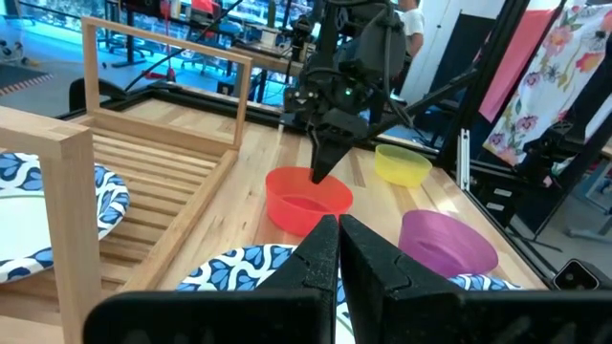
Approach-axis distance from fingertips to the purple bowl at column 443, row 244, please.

Roughly 0.273m ahead of the tips.

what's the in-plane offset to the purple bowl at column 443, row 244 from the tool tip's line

Move 0.174m to the right and 0.179m down to align with the purple bowl at column 443, row 244.

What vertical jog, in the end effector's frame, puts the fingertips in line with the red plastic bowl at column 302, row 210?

The up/down offset of the red plastic bowl at column 302, row 210 from the tool axis, in the end effector's frame, is 0.111m down.

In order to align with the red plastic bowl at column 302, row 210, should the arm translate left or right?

Left, as far as I can tell.

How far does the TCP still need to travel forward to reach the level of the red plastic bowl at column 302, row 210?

Still 0.239m.

